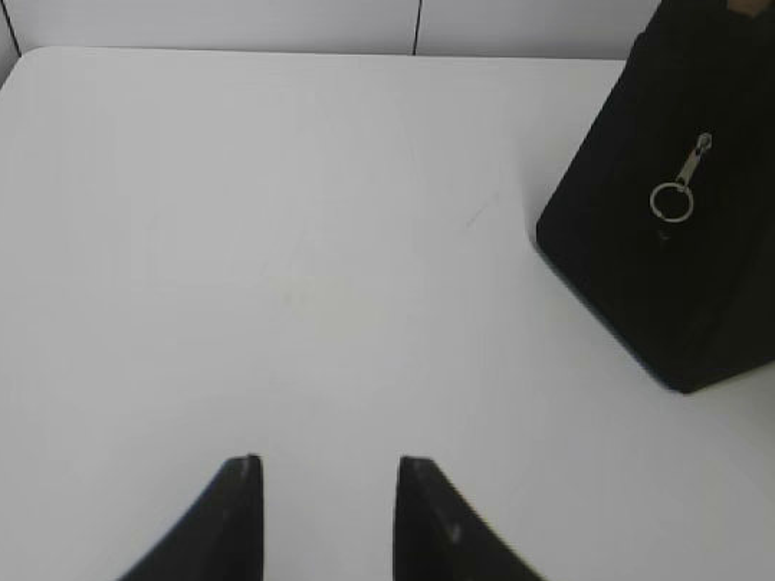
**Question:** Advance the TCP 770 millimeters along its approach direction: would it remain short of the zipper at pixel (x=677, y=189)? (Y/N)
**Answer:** N

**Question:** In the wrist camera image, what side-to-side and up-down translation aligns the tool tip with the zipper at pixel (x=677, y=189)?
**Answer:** 203 millimeters right and 0 millimeters up

